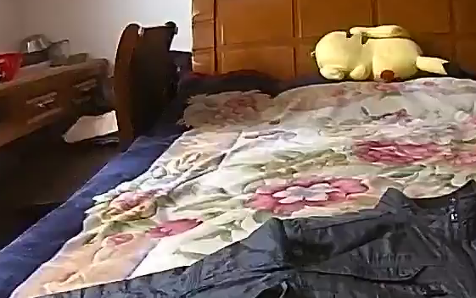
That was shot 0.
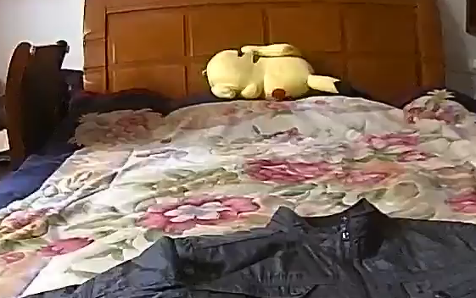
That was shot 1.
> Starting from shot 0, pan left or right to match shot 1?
Right
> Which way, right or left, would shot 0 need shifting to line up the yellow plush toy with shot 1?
Left
